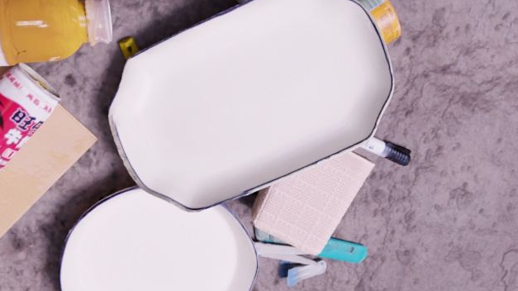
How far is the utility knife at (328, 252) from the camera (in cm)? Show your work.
Edges: (255, 235), (367, 254)
Actual size across the line of sight ≈ 13.2 cm
Size in the image = √((367 - 255)² + (254 - 235)²) = 114 px
Focal length ≈ 760 px
Depth = focal length · actual size / size in the image = 760 · 13.2 / 114 = 88.0 cm
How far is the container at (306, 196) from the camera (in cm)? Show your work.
Edges: (353, 151), (294, 247)
Actual size across the line of sight ≈ 11.6 cm
Size in the image = √((353 - 294)² + (247 - 151)²) = 113 px
Depth = focal length · actual size / size in the image = 760 · 11.6 / 113 = 78.0 cm
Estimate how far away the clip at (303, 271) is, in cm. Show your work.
Edges: (281, 270), (326, 267)
Actual size across the line of sight ≈ 5.4 cm
Size in the image = √((326 - 281)² + (270 - 267)²) = 45 px
Depth = focal length · actual size / size in the image = 760 · 5.4 / 45 = 91.2 cm
